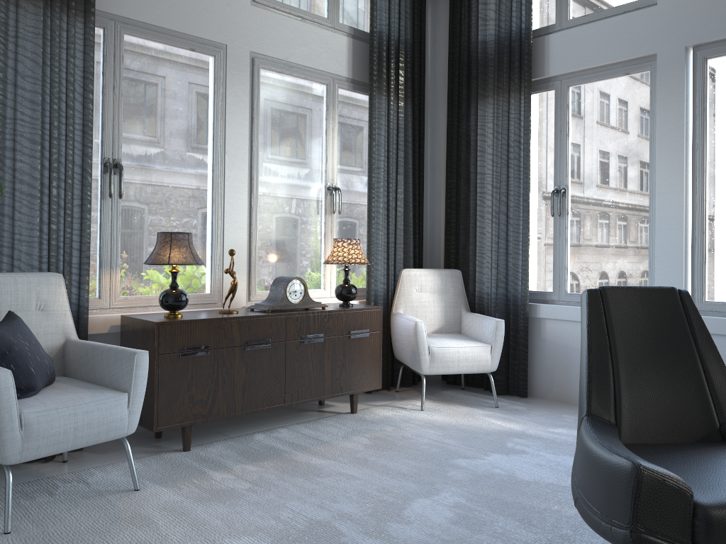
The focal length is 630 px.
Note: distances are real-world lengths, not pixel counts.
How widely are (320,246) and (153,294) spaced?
114 centimetres

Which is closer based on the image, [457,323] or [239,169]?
[239,169]

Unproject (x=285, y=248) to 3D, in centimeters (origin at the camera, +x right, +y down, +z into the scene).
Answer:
(-47, 1, 384)

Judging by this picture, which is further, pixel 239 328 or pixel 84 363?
pixel 239 328

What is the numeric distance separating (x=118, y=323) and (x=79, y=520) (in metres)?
1.10

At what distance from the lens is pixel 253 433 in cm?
317

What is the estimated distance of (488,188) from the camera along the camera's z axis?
4257 mm

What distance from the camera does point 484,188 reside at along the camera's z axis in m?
4.32

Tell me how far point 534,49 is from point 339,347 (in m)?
2.35

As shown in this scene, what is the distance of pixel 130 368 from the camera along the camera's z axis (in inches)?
94.5

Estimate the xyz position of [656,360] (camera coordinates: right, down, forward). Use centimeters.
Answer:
(96, 37, 205)

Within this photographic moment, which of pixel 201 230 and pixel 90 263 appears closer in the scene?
pixel 90 263

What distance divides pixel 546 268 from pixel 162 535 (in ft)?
9.54

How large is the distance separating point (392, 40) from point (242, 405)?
8.54 ft

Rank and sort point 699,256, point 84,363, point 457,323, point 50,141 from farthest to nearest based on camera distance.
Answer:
point 457,323, point 699,256, point 50,141, point 84,363

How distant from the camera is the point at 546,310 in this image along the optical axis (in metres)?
4.02

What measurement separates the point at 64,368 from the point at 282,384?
1.03 metres

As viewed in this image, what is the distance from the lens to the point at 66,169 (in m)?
2.82

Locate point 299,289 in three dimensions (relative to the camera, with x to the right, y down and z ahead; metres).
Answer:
(-0.34, 0.23, 3.38)

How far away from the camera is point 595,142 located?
12.8 ft

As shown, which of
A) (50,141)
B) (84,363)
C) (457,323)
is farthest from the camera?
(457,323)

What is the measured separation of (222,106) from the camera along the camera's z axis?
3.52m

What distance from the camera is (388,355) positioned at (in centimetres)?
420
